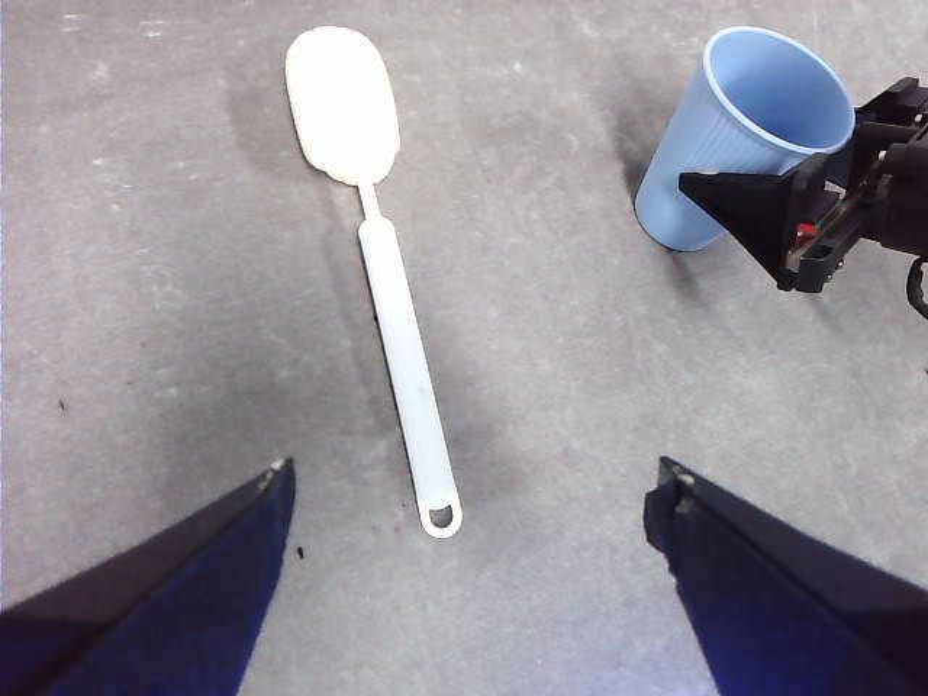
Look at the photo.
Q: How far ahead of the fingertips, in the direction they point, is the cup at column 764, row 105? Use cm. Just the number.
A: 29.4
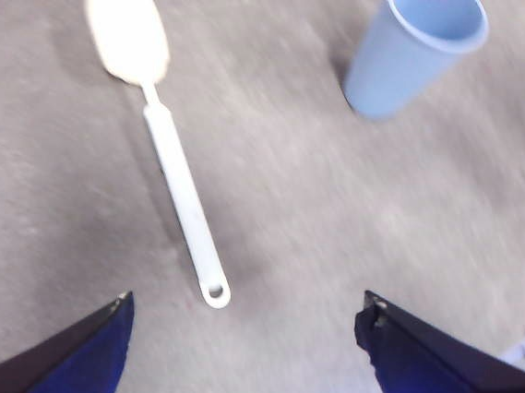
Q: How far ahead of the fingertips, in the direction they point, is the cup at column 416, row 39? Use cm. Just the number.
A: 21.8
